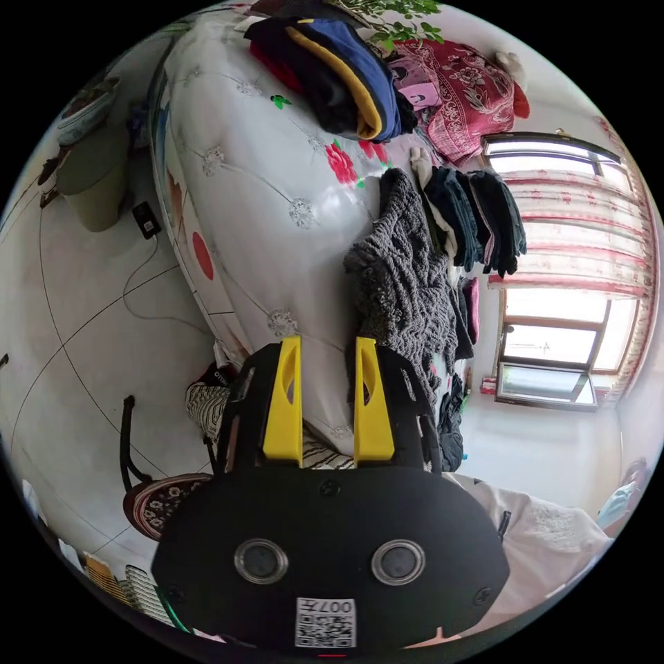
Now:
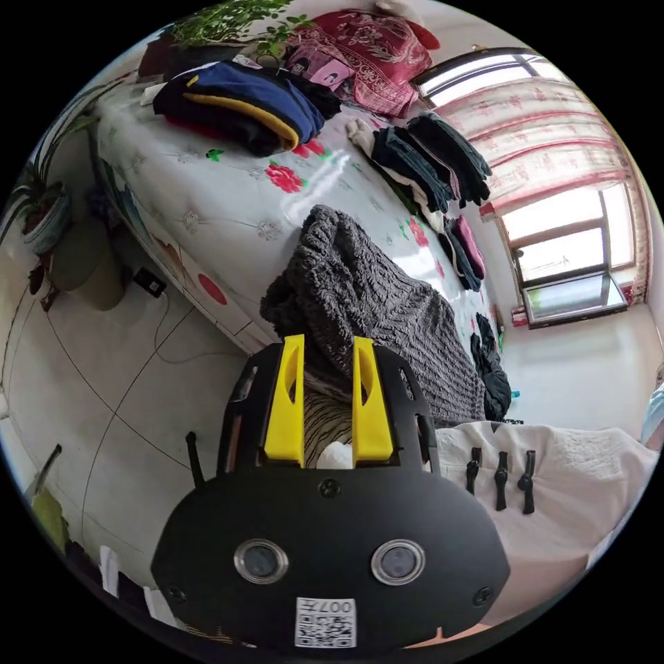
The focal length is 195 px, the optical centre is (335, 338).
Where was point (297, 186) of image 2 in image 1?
[351, 181]
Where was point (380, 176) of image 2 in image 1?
[424, 210]
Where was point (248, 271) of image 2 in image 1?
[255, 254]
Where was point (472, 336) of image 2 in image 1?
[445, 395]
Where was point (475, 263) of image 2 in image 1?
[472, 326]
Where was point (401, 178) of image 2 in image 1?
[442, 222]
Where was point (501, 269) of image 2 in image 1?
[487, 337]
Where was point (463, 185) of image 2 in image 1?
[496, 253]
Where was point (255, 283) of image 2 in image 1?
[258, 274]
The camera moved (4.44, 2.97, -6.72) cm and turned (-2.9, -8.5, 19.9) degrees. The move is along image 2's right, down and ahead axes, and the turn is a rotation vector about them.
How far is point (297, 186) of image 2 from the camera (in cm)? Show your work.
Match in image 1: (351, 181)
Lens distortion: too large to triangulate
Depth by eye ≈ 30.5 cm
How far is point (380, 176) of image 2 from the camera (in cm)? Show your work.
Match in image 1: (424, 210)
Lens distortion: too large to triangulate
Depth by eye ≈ 56.1 cm
